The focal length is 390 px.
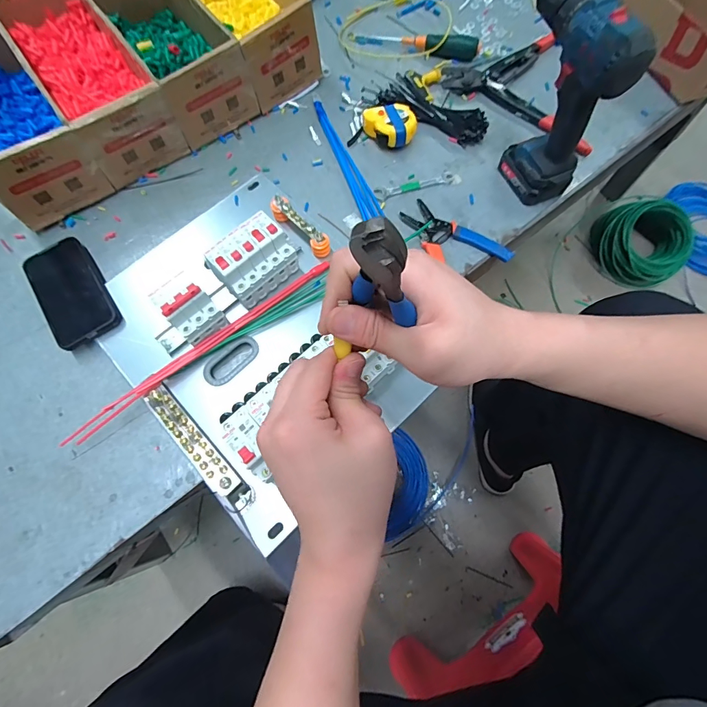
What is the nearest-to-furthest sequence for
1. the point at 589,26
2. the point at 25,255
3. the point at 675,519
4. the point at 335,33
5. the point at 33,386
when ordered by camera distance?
the point at 675,519, the point at 589,26, the point at 33,386, the point at 25,255, the point at 335,33

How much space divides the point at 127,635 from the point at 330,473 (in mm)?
877

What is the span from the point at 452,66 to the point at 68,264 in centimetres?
69.8

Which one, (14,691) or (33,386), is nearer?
(33,386)

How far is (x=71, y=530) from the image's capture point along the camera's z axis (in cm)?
44.4

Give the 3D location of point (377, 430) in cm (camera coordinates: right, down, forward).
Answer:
(1.5, 4.7, 24.0)

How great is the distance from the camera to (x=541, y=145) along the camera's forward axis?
535mm

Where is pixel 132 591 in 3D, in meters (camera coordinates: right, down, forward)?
(-0.457, 0.492, 0.816)

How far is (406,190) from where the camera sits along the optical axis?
1.967ft

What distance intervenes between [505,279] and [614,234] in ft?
0.956

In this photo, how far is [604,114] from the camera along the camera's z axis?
0.643 meters

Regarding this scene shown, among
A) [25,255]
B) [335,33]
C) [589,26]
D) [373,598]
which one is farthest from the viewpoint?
[373,598]

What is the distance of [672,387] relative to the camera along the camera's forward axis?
0.267 metres

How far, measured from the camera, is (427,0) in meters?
0.759

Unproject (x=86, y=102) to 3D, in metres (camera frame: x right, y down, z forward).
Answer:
(-0.393, -0.370, 0.581)

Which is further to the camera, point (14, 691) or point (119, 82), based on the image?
point (14, 691)

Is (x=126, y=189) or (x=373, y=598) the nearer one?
(x=126, y=189)

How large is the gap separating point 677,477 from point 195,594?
2.791ft

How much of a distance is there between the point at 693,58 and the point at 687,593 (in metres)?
0.778

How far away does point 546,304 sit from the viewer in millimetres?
1077

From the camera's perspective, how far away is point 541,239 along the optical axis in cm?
114.9

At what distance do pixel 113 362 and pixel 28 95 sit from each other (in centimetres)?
51.3

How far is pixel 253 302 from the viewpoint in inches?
20.32
